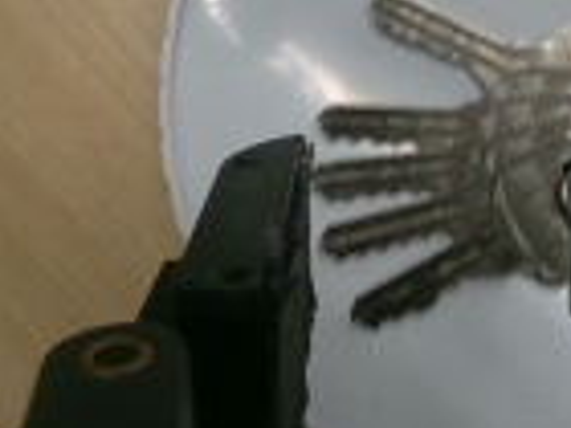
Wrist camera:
depth at the point at column 246, row 332 (mm) ... 75
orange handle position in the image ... no orange handle in view
distance camera to the fanned silver keys near column 466, row 161 (mm) ... 162
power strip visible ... N
